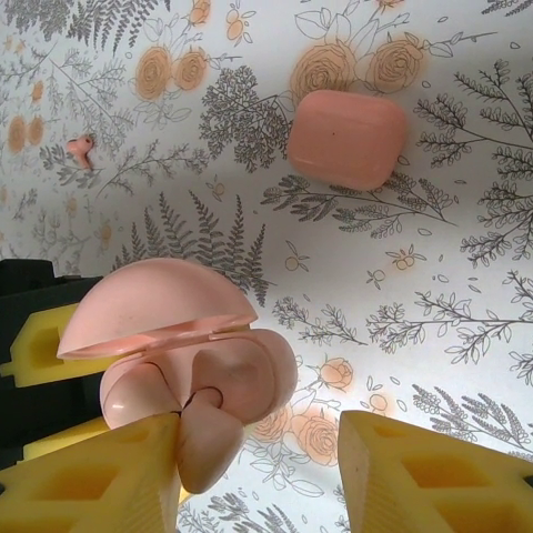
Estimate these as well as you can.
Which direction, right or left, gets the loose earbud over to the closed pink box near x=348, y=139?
right
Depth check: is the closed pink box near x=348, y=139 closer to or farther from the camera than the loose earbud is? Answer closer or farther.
closer
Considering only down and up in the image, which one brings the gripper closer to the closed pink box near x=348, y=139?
up
